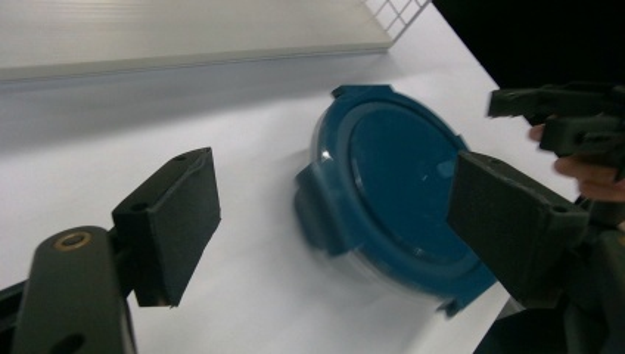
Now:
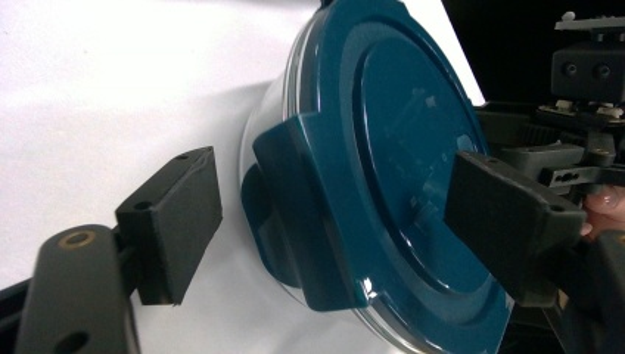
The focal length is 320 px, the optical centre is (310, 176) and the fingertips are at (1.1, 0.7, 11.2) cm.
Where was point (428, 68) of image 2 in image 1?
[414, 122]
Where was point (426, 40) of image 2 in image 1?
[410, 102]
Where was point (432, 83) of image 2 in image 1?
[417, 131]
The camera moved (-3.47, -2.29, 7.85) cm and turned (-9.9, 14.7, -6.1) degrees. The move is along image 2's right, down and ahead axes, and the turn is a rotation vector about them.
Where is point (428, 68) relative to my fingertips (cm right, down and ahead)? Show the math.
Same point in image 1: (414, 122)
Lens distortion: small
Corrected for the turn = (414, 122) rotated by (9.9, -14.7, 6.1) degrees = (339, 74)
Shift in x = 339 - 428 = -89 px
Pixels from centre = 339 - 310 = 29 px
Depth = (focal length * move right - pixels from centre * move ahead) / shift = (320 * (-3.47) - 29 * 7.85) / (-89) = (-1110.4 - 227.65) / (-89) = -1338.05 / (-89) = 15.0 cm
Right of the camera = (x - centre x) * depth / focal length = (428 - 310) * 15.0 / 320 = 5.5 cm
Down from the camera = (y - centre y) * depth / focal length = (68 - 176) * 15.0 / 320 = -5.1 cm
From the fingertips = (right, down, depth) - fingertips = (5.5, -5.1, 15.0) - (1.1, 0.7, 11.2) = (4.4, -5.8, 3.8) cm
Between the fingers? no
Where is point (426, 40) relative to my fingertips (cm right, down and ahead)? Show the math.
Same point in image 1: (410, 102)
Lens distortion: small
Corrected for the turn = (410, 102) rotated by (9.9, -14.7, 6.1) degrees = (338, 53)
Shift in x = 338 - 426 = -88 px
Pixels from centre = 338 - 310 = 28 px
Depth = (focal length * move right - pixels from centre * move ahead) / shift = (320 * (-3.47) - 28 * 7.85) / (-88) = (-1110.4 - 219.8) / (-88) = -1330.2 / (-88) = 15.1 cm
Right of the camera = (x - centre x) * depth / focal length = (426 - 310) * 15.1 / 320 = 5.5 cm
Down from the camera = (y - centre y) * depth / focal length = (40 - 176) * 15.1 / 320 = -6.4 cm
From the fingertips = (right, down, depth) - fingertips = (5.5, -6.4, 15.1) - (1.1, 0.7, 11.2) = (4.4, -7.1, 3.9) cm
Between the fingers? no
